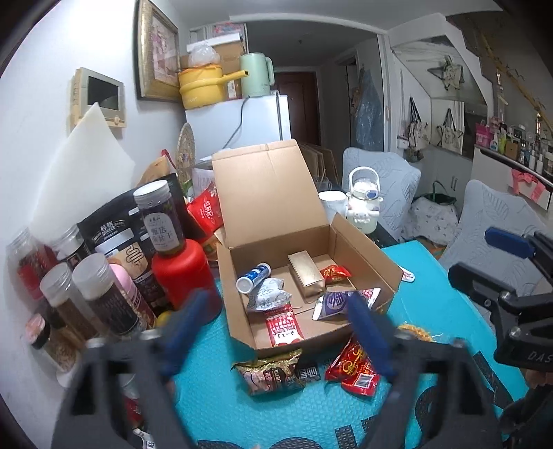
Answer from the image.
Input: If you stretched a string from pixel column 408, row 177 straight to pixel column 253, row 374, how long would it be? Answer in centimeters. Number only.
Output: 68.5
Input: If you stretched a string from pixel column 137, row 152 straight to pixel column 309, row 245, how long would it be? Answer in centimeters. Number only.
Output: 62.6
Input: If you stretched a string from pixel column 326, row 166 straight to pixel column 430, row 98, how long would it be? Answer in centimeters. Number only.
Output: 163.3
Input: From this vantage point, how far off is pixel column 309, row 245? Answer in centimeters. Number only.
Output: 48.9
